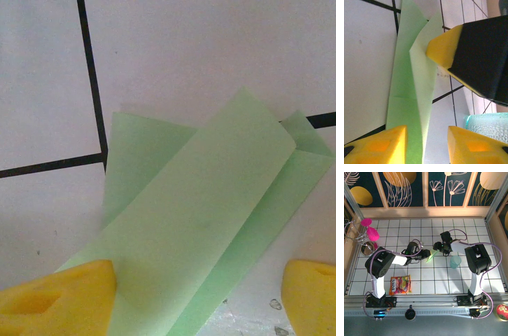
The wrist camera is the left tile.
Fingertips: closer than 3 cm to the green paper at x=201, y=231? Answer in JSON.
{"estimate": true}
